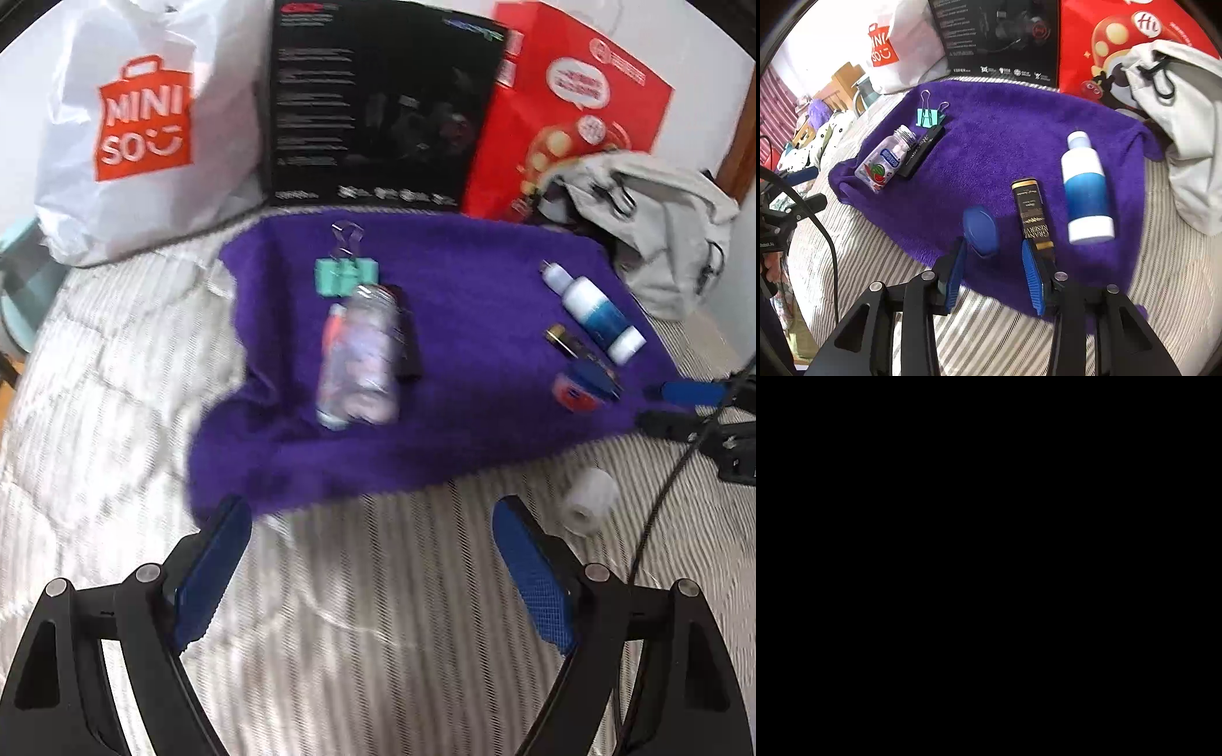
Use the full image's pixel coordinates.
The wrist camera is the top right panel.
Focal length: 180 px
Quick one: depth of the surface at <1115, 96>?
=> The depth of the surface at <1115, 96> is 6.7 in.
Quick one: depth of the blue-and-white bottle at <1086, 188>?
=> The depth of the blue-and-white bottle at <1086, 188> is 4.7 in.
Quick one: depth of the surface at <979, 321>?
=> The depth of the surface at <979, 321> is 4.8 in.
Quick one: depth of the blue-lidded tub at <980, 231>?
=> The depth of the blue-lidded tub at <980, 231> is 4.7 in.
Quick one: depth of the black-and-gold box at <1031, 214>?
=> The depth of the black-and-gold box at <1031, 214> is 5.6 in.
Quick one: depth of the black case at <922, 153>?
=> The depth of the black case at <922, 153> is 7.6 in.
